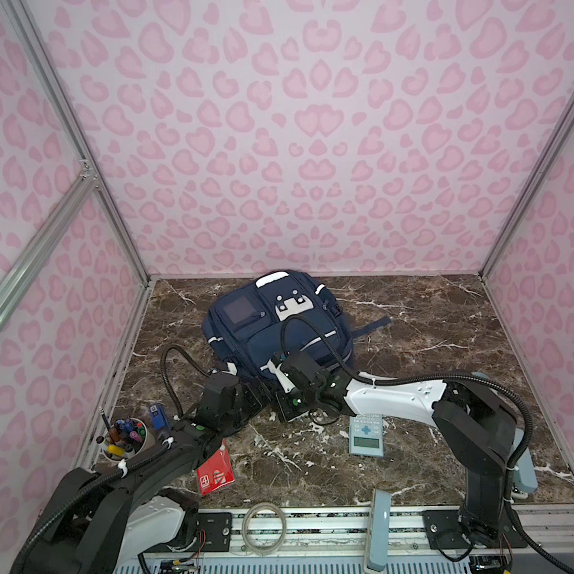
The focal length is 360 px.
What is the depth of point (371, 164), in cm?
97.5
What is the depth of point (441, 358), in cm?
102.3
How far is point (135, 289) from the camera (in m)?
1.23
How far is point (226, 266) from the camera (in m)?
1.25
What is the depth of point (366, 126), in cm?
89.7
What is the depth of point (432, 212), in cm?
108.4
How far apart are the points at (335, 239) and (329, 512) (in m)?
0.77
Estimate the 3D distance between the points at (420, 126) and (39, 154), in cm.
89.2
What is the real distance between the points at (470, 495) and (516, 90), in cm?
88.2
